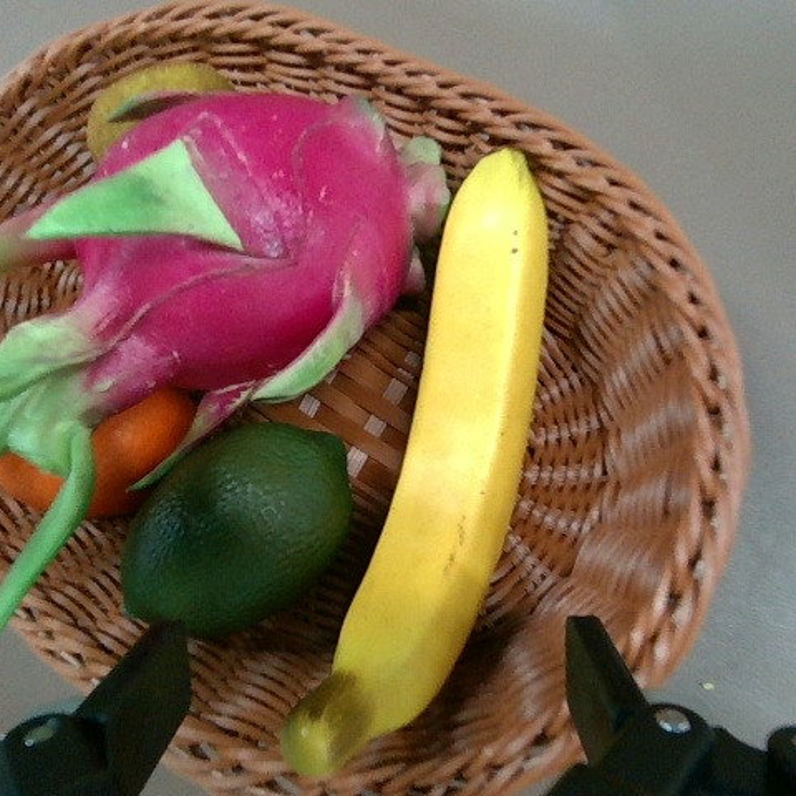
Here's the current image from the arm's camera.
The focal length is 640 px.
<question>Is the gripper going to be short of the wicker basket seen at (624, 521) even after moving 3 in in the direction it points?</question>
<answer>No</answer>
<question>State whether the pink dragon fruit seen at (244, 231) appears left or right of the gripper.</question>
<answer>Left</answer>
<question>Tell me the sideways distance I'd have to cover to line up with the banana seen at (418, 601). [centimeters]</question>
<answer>Right by 1.1 cm</answer>
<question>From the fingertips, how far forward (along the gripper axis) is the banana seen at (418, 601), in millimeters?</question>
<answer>25 mm</answer>
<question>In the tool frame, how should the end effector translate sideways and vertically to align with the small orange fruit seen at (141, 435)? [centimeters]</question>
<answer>Left by 8.2 cm, then up by 4.2 cm</answer>
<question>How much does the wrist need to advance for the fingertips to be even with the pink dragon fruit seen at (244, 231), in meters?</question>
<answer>0.033 m</answer>
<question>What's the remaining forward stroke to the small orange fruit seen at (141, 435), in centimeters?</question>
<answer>5.7 cm</answer>
